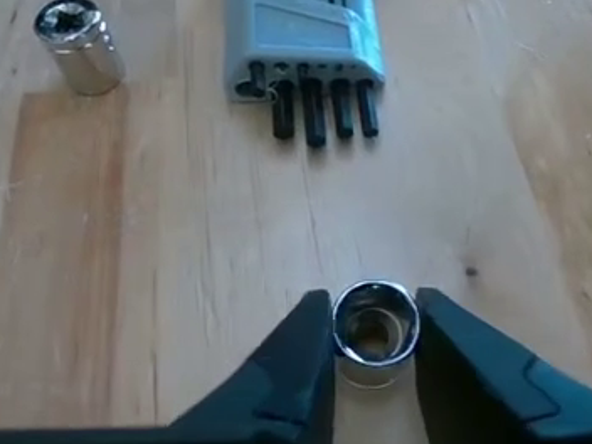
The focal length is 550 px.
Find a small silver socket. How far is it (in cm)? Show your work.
Location: (375, 310)
Edge pixels: (375, 281), (375, 387)
Apparent size = 387 - 281 = 106 px
True size ~ 2.2 cm
Distance = focal length * true size / apparent size = 550 * 2.2 / 106 = 11.4 cm
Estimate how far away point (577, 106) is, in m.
0.149
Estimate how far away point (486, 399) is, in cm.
6.6
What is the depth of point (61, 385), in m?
0.114
